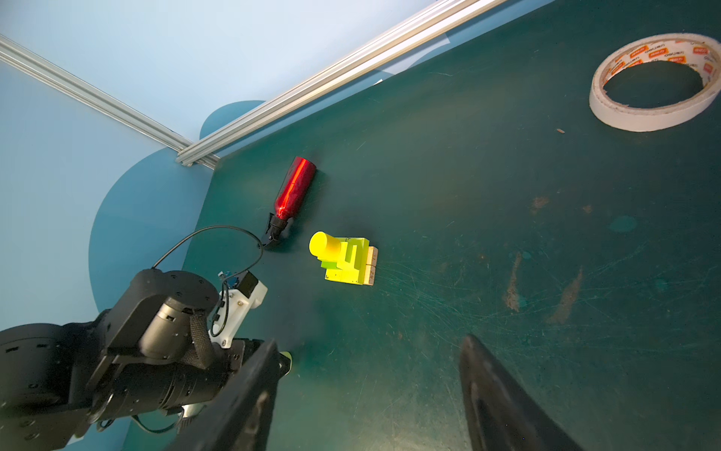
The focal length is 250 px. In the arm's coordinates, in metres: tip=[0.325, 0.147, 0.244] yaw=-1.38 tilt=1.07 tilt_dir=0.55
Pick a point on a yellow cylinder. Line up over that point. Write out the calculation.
Yellow cylinder: at (324, 243)
Spot straight below the gripper: (478, 351)
Offset right in the image ≈ -0.147 m
Offset up in the image ≈ 0.116 m
Image right, in the arm's axes = (cos(yaw), sin(yaw)) = (cos(-1.38), sin(-1.38)) = (0.190, -0.982)
Image up, in the arm's axes = (-sin(yaw), cos(yaw)) = (0.982, 0.190)
Move = offset right × image right + offset up × image up = -0.147 × (0.190, -0.982) + 0.116 × (0.982, 0.190) = (0.086, 0.166) m
Goal = tip + move = (0.325, 0.147) + (0.086, 0.166) = (0.411, 0.313) m
Distance to move = √(0.086² + 0.166²) = 0.187 m
Already lined up (within 0.02 m)? 0.187 ≥ 0.02, so no
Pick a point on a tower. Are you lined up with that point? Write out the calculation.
Tower: at (346, 261)
Spot straight below the gripper: (478, 351)
Offset right in the image ≈ -0.136 m
Offset up in the image ≈ 0.101 m
Image right, in the arm's axes = (cos(yaw), sin(yaw)) = (cos(-1.38), sin(-1.38)) = (0.190, -0.982)
Image up, in the arm's axes = (-sin(yaw), cos(yaw)) = (0.982, 0.190)
Move = offset right × image right + offset up × image up = -0.136 × (0.190, -0.982) + 0.101 × (0.982, 0.190) = (0.073, 0.153) m
Goal = tip + move = (0.325, 0.147) + (0.073, 0.153) = (0.398, 0.300) m
Distance to move = √(0.073² + 0.153²) = 0.170 m
Lined up (within 0.02 m)? 0.170 ≥ 0.02, so no
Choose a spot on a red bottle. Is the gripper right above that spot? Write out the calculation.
Red bottle: at (294, 187)
Spot straight below the gripper: (478, 351)
Offset right in the image ≈ -0.269 m
Offset up in the image ≈ 0.263 m
Image right, in the arm's axes = (cos(yaw), sin(yaw)) = (cos(-1.38), sin(-1.38)) = (0.190, -0.982)
Image up, in the arm's axes = (-sin(yaw), cos(yaw)) = (0.982, 0.190)
Move = offset right × image right + offset up × image up = -0.269 × (0.190, -0.982) + 0.263 × (0.982, 0.190) = (0.207, 0.314) m
Goal = tip + move = (0.325, 0.147) + (0.207, 0.314) = (0.532, 0.461) m
Distance to move = √(0.207² + 0.314²) = 0.376 m
Lined up (within 0.02 m)? 0.376 ≥ 0.02, so no
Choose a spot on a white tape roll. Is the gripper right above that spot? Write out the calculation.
White tape roll: at (655, 82)
Spot straight below the gripper: (478, 351)
Offset right in the image ≈ 0.228 m
Offset up in the image ≈ 0.230 m
Image right, in the arm's axes = (cos(yaw), sin(yaw)) = (cos(-1.38), sin(-1.38)) = (0.190, -0.982)
Image up, in the arm's axes = (-sin(yaw), cos(yaw)) = (0.982, 0.190)
Move = offset right × image right + offset up × image up = 0.228 × (0.190, -0.982) + 0.230 × (0.982, 0.190) = (0.269, -0.180) m
Goal = tip + move = (0.325, 0.147) + (0.269, -0.180) = (0.594, -0.033) m
Distance to move = √(0.269² + (-0.180)²) = 0.324 m
Lined up (within 0.02 m)? 0.324 ≥ 0.02, so no
